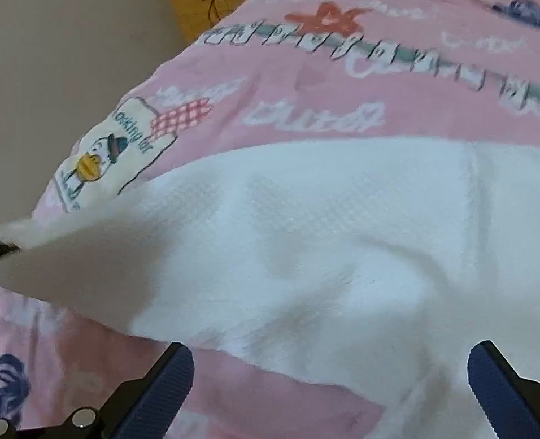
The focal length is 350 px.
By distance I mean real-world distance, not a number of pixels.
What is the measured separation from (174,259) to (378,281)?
0.179m

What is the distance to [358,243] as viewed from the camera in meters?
0.273

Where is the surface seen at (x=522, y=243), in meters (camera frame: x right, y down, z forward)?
(0.206, 0.016, 0.229)

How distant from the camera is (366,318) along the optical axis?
9.24 inches

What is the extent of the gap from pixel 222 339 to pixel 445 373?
0.167 metres

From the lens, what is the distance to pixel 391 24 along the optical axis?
465mm

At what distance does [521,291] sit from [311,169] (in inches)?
8.49

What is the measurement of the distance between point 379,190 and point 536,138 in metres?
0.197

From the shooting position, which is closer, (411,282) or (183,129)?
(411,282)

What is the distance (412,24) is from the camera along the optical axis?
45.6 centimetres

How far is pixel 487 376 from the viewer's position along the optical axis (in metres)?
0.085

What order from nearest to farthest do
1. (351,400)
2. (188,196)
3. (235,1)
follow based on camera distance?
(351,400) < (188,196) < (235,1)

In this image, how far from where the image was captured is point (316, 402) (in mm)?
214

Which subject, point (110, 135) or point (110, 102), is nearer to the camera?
point (110, 135)

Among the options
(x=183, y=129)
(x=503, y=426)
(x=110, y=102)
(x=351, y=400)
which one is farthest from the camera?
(x=110, y=102)

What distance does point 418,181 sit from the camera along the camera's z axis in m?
0.291

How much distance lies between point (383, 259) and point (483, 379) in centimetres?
17.2

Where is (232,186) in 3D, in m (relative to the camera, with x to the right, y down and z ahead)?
(-0.037, -0.032, 0.336)

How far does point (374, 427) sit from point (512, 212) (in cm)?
21.2

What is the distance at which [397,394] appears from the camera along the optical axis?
194 millimetres

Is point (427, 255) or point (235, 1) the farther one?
point (235, 1)

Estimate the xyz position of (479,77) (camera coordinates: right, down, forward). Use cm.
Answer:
(25.7, -18.9, 35.6)

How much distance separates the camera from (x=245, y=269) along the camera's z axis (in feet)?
0.938
